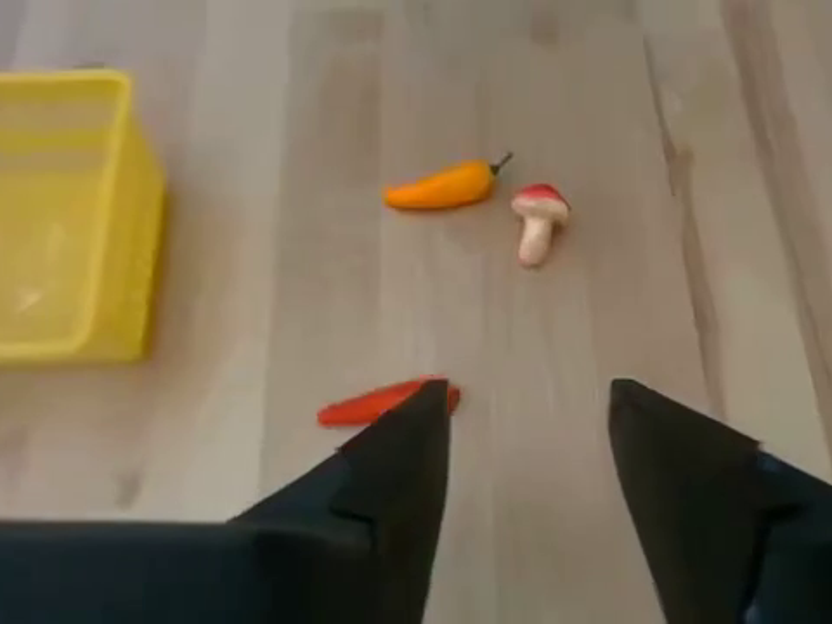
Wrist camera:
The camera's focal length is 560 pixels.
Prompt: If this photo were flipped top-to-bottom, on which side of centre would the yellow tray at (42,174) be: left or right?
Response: left

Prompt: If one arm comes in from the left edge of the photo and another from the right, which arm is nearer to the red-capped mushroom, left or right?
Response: right

